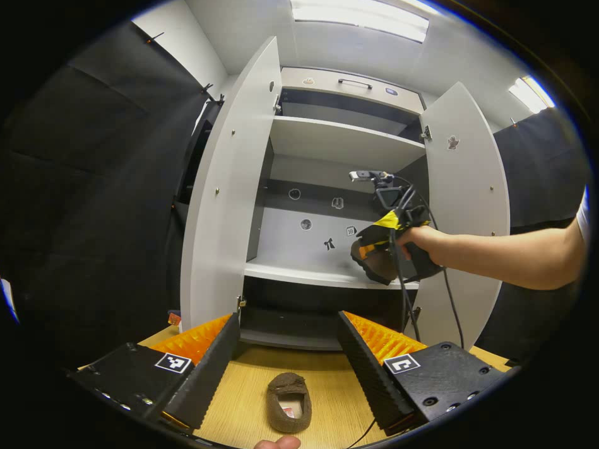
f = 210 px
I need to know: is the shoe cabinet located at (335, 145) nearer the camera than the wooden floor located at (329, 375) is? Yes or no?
No
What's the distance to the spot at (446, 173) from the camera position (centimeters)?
41.8 centimeters
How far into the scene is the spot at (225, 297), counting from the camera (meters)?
0.316 meters
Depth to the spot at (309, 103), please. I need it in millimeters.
619 millimeters
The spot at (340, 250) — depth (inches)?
30.2 inches
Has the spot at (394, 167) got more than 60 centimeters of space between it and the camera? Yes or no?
Yes
